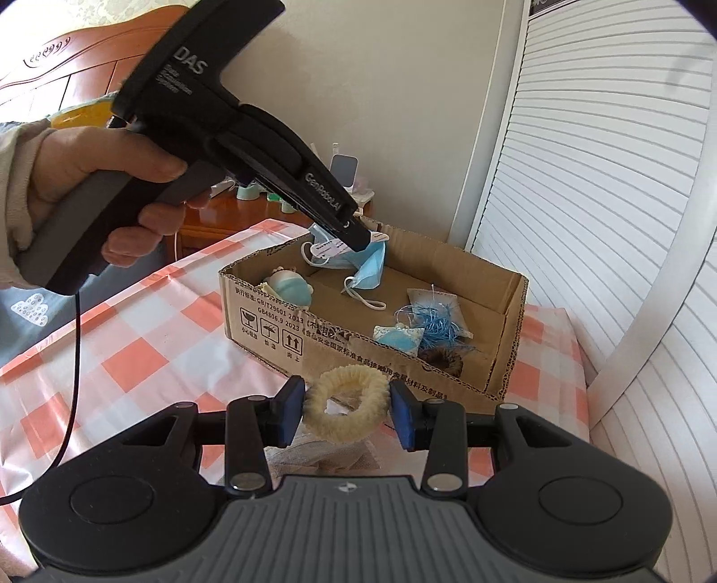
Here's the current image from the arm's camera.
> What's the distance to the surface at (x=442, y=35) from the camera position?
27.9 inches
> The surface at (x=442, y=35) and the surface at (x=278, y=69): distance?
19.9 inches
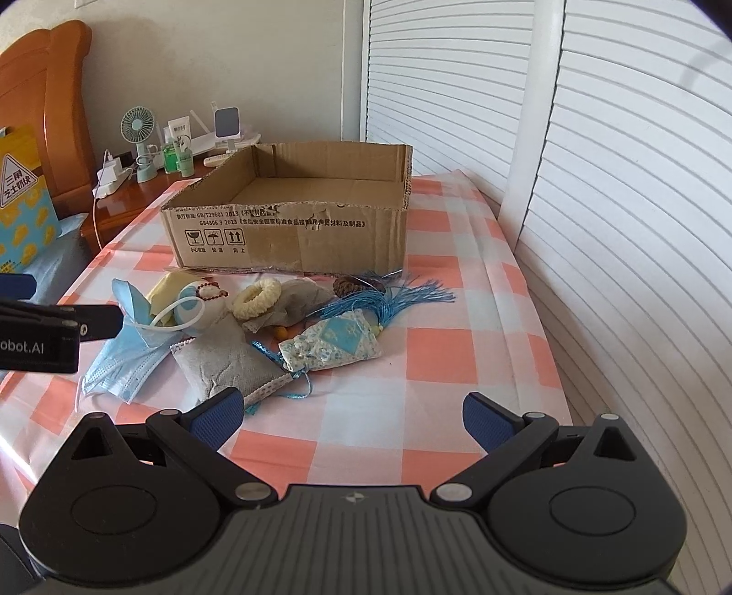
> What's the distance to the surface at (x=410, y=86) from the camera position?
26.6 inches
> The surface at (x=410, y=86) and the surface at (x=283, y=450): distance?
31.7 inches
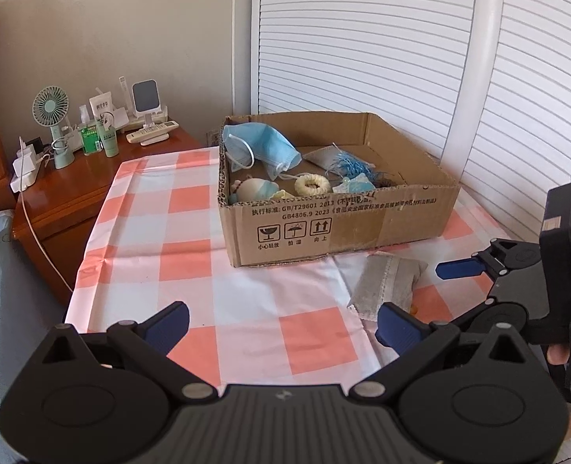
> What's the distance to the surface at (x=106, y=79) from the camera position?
27.2 inches
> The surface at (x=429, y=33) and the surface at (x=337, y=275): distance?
19.9 inches
